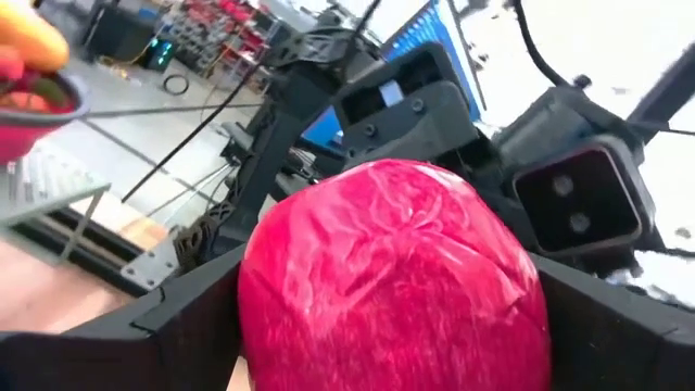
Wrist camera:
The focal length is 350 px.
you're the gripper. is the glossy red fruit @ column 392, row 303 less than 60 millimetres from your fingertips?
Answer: yep
